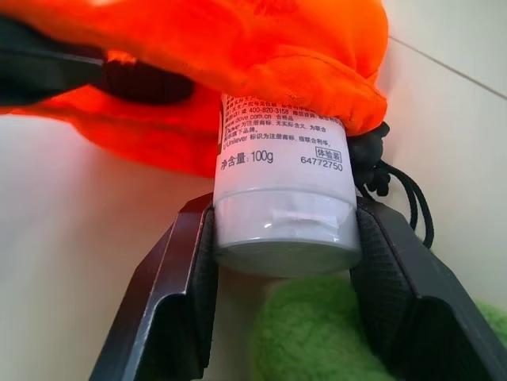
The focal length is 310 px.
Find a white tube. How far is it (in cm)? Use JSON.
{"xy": [283, 198], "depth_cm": 7.1}
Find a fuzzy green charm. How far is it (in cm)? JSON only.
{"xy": [309, 336], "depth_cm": 7.6}
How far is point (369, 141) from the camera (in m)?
0.097
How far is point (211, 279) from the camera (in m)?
0.071
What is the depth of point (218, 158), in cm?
8.5
